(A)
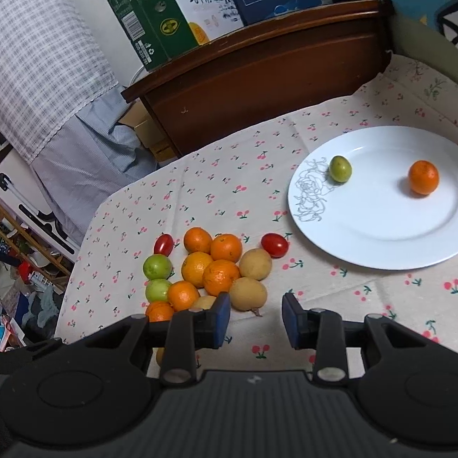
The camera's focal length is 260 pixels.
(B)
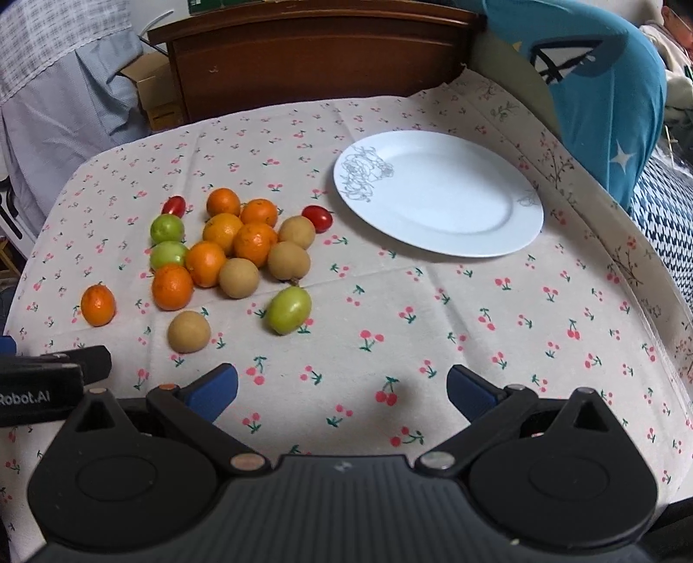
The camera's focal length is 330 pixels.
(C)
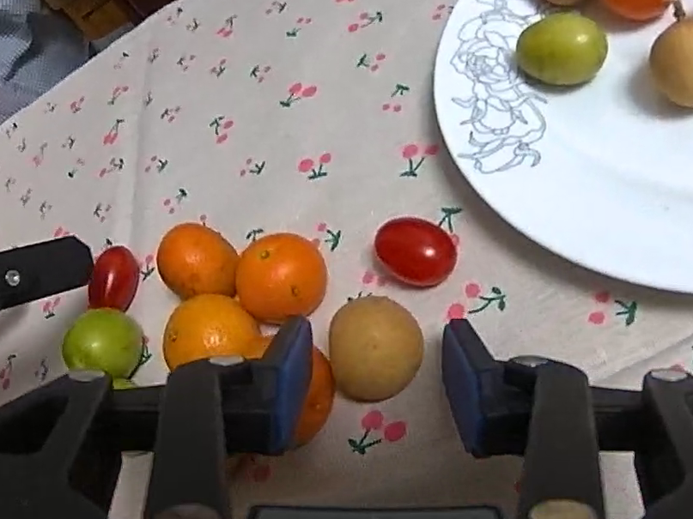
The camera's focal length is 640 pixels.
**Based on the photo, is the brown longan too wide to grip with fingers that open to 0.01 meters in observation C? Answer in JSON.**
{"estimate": true}

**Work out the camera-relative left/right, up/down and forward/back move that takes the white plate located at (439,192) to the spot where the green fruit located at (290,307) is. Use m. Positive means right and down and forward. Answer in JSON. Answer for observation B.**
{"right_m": -0.12, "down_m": 0.10, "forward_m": -0.09}

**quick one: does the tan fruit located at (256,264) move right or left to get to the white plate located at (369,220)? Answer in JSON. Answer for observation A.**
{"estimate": "right"}

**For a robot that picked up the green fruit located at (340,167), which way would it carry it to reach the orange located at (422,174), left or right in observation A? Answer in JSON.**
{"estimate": "right"}

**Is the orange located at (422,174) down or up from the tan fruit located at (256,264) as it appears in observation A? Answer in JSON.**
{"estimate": "up"}

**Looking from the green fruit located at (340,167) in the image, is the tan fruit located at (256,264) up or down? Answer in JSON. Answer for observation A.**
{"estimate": "down"}

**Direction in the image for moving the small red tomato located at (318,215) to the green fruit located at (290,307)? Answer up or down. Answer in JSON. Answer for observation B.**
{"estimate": "down"}

